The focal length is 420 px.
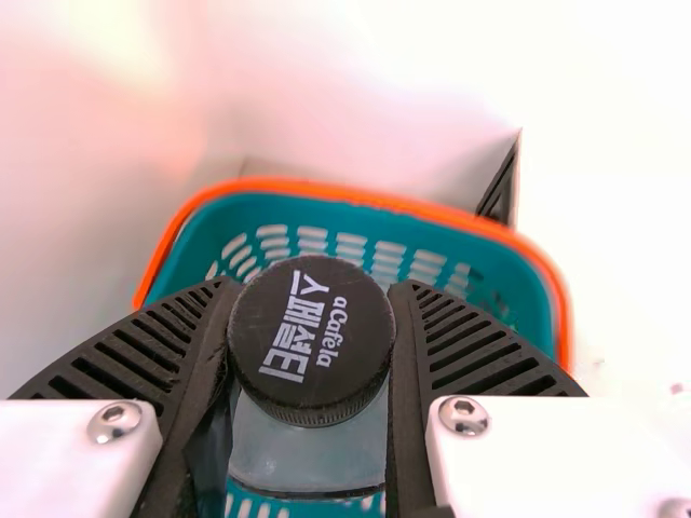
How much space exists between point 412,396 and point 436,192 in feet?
1.532

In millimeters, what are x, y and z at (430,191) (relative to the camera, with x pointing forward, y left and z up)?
(524, -105, 76)

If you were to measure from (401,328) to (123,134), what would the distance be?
0.322 meters

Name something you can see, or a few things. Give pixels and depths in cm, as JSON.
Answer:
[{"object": "coffee bottle", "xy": [311, 336], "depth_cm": 9.5}]

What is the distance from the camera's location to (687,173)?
39.7 cm

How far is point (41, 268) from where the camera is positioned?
0.288m

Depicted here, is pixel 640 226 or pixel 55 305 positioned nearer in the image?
pixel 55 305

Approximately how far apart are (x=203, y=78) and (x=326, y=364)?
1.321 ft

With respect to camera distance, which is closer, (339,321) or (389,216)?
(339,321)

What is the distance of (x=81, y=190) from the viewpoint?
306mm

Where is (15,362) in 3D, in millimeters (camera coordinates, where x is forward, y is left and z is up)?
(286, 226, -75)

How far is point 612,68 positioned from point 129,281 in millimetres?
447

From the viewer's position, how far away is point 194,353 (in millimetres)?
88

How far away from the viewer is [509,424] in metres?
0.063

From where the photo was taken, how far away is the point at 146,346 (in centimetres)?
8.8

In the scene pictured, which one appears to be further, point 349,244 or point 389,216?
point 349,244

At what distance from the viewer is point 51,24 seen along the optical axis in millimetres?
255

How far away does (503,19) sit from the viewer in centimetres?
32.1
